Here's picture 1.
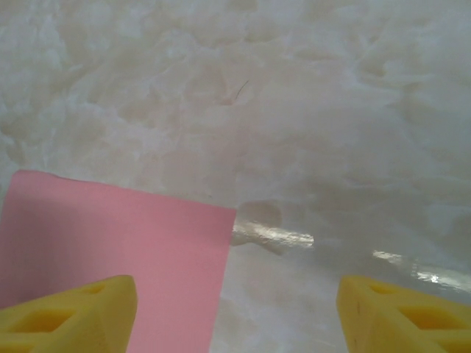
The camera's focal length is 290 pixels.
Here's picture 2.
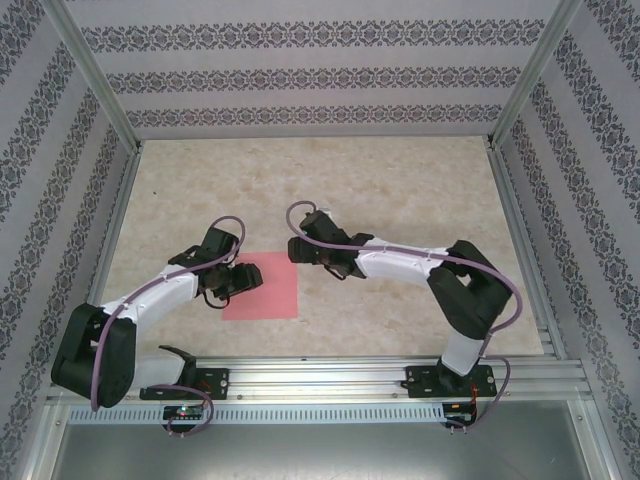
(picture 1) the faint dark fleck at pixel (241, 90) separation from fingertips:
124 mm
